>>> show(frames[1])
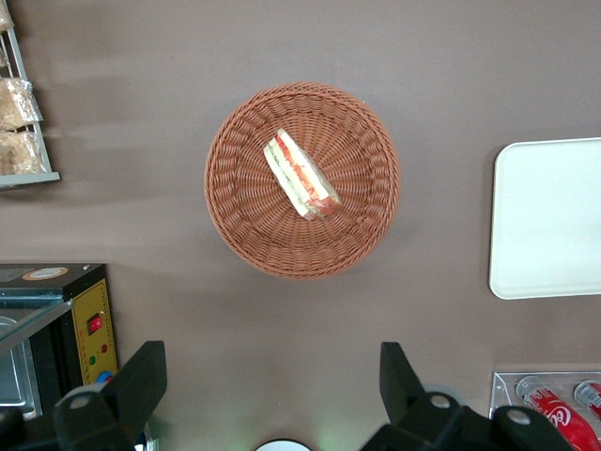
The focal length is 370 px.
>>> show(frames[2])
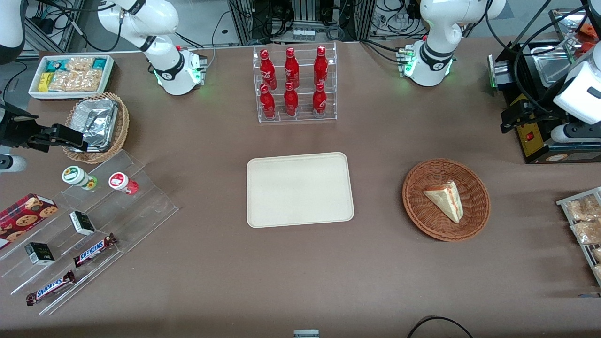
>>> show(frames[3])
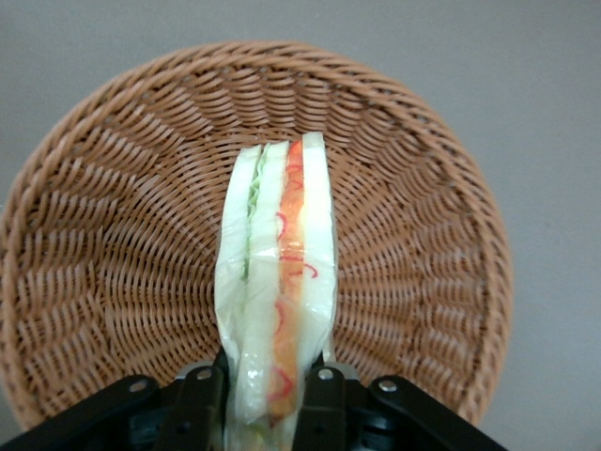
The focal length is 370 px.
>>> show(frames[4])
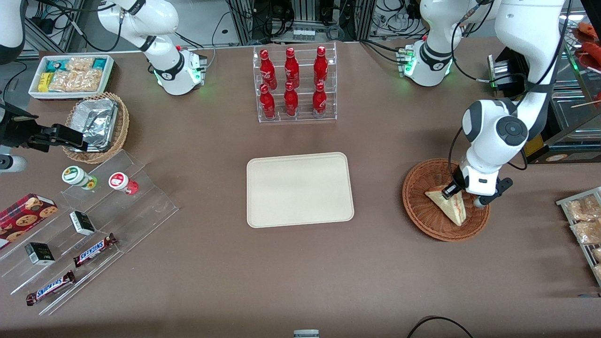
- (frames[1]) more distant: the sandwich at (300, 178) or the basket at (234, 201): the basket
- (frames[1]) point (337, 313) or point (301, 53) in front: point (301, 53)
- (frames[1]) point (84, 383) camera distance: 0.567 m
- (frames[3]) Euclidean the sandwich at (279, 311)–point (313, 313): 0.013 m
